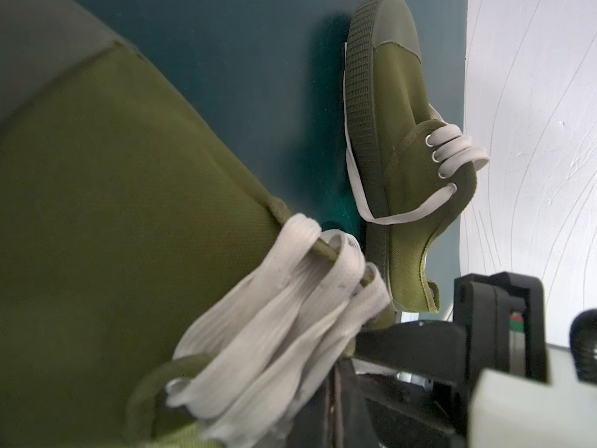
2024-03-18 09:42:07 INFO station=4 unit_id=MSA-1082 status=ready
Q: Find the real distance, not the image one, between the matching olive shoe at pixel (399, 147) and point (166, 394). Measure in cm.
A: The vector from the matching olive shoe at pixel (399, 147) to point (166, 394) has a length of 18.4 cm.
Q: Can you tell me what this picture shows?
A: A black gripper is at a green canvas shoe with pale laces, while a similar shoe lies on its side on a dark teal surface.
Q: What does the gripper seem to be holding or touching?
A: The nearer shoe, by its laces
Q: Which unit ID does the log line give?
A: The unit ID in the log line is MSA-1082.
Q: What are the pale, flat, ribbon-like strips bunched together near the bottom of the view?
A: They are shoelaces.
